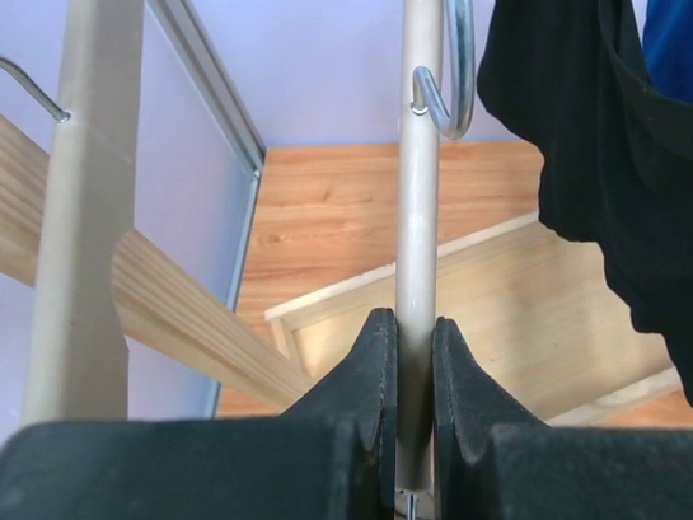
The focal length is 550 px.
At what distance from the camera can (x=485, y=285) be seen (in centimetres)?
63.6

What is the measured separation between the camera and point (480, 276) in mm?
642

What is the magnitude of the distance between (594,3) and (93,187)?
248mm

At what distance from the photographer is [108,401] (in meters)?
0.15

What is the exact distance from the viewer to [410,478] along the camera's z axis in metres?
0.12

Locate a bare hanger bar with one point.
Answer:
[418,200]

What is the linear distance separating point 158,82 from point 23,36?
18.0 centimetres

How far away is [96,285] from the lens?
0.15 meters

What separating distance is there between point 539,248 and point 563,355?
0.14 m

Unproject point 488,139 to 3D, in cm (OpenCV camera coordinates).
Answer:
(19.7, -16.7, 73.9)

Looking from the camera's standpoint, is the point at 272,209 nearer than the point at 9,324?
No

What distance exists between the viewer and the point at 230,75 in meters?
0.70

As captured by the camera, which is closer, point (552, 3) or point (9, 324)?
point (552, 3)

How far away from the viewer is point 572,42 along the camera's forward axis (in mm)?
300

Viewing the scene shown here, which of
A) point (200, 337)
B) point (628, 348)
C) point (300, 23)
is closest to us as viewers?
point (200, 337)

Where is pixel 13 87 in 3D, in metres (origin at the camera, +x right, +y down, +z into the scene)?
(-0.230, -0.121, 0.417)

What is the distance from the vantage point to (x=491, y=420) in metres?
0.08

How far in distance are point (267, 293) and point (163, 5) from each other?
0.33 m
